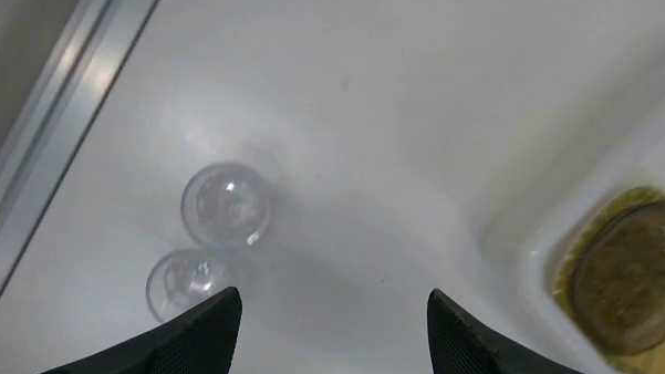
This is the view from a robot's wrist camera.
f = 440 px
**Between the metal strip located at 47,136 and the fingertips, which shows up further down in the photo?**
The fingertips are further down in the photo.

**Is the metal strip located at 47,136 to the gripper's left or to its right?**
My answer: left.

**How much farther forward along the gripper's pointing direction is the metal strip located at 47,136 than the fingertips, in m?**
Approx. 0.200 metres.

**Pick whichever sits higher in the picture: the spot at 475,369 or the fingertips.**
The fingertips are higher in the picture.

